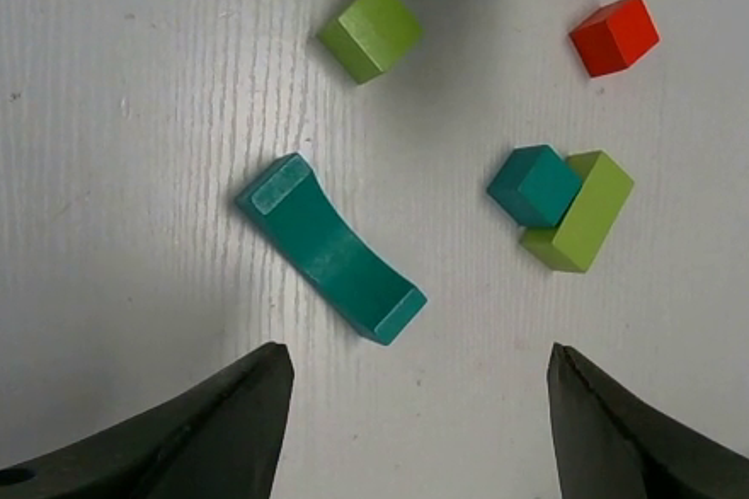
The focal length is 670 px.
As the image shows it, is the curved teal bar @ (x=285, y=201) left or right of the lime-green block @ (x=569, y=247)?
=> left
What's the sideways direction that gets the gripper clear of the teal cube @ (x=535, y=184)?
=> left
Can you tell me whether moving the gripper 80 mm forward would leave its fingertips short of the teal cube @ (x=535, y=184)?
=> Yes
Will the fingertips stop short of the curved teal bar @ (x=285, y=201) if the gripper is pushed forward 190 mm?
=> No
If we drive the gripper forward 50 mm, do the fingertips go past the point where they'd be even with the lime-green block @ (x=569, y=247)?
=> No
